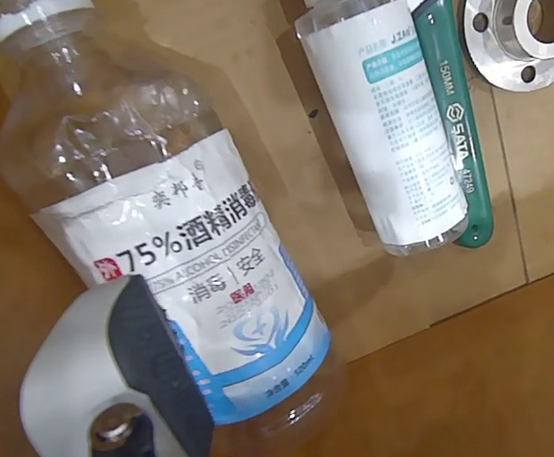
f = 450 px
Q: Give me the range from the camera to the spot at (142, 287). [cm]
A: 11.8
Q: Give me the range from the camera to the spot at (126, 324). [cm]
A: 10.4
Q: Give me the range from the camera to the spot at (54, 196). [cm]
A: 15.7
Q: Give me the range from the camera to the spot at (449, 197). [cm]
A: 18.5
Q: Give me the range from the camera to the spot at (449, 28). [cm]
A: 18.2
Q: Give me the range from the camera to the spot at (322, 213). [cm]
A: 21.4
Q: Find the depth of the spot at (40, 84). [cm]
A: 16.0
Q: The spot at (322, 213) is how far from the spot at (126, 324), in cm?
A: 12.6
